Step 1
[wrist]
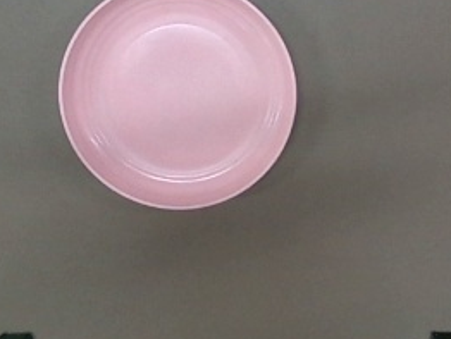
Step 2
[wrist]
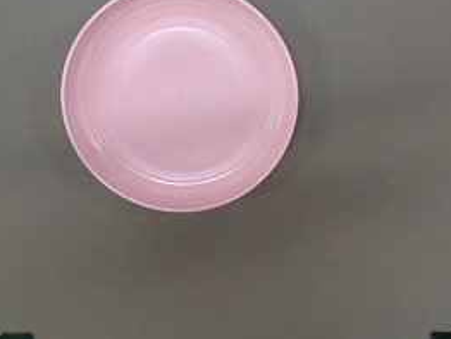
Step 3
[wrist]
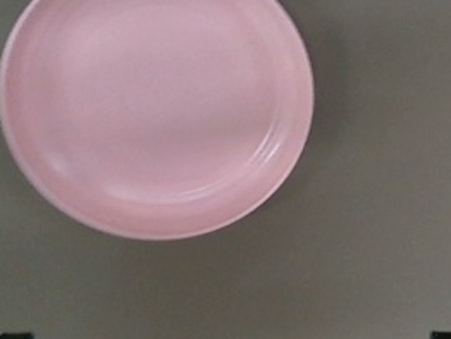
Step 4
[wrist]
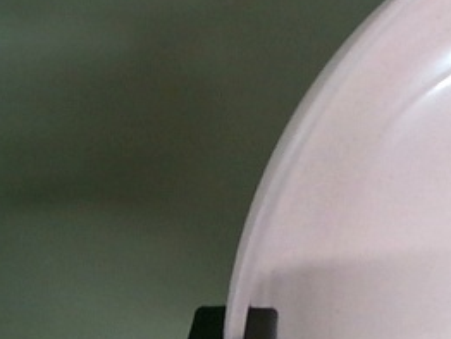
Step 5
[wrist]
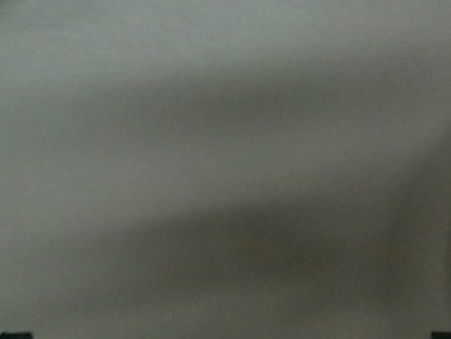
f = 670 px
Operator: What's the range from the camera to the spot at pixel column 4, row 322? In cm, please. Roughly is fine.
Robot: It's about 32 cm away.
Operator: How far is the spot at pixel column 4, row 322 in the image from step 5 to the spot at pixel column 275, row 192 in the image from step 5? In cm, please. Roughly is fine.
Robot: They're about 14 cm apart.
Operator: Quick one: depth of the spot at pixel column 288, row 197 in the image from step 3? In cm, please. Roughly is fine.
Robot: I'd say 49 cm.
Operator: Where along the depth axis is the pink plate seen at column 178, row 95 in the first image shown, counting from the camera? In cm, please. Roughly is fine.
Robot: Approximately 58 cm.
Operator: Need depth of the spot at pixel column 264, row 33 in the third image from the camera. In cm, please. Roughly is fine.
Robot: Looks like 43 cm.
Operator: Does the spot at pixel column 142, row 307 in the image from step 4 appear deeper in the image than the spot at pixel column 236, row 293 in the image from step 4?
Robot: yes
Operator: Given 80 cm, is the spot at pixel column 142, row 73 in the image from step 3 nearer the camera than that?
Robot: yes
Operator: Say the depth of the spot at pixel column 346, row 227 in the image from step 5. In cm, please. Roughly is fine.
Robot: Depth: 32 cm.
